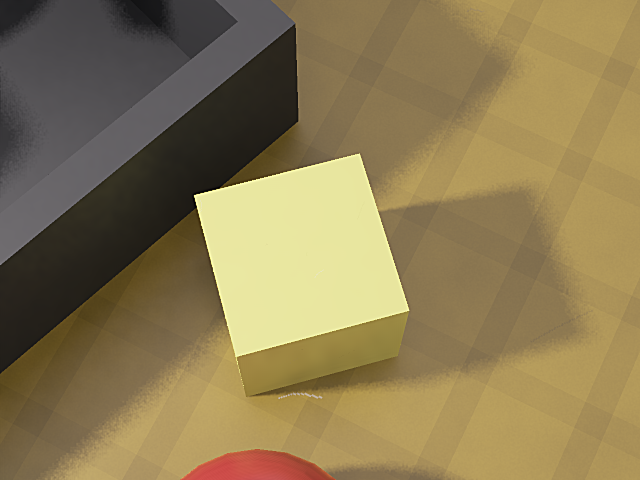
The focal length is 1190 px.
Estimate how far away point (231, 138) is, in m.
0.433
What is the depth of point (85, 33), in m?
0.481
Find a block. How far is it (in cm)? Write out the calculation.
Pixel: (303, 274)
Opposite edges: (220, 295), (390, 251)
Apparent size = √((390 − 220)² + (295 − 251)²) = 176 px
True size ≈ 5.7 cm
Depth = focal length × true size ÷ apparent size = 1190 × 5.7 ÷ 176 = 38.5 cm
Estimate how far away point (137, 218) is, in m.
0.423
